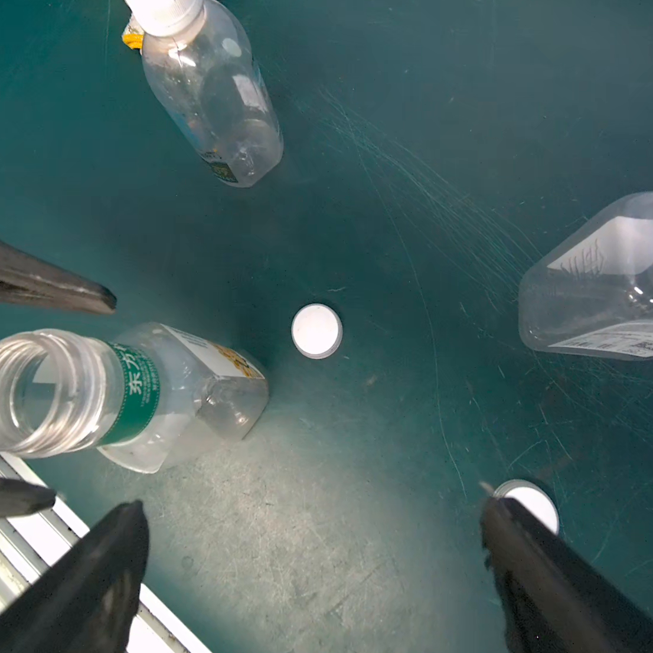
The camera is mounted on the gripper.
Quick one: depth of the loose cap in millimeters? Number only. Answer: 319
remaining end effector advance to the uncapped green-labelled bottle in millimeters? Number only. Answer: 68
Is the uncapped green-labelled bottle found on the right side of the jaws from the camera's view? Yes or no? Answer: no
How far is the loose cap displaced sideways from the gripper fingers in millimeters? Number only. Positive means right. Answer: +6
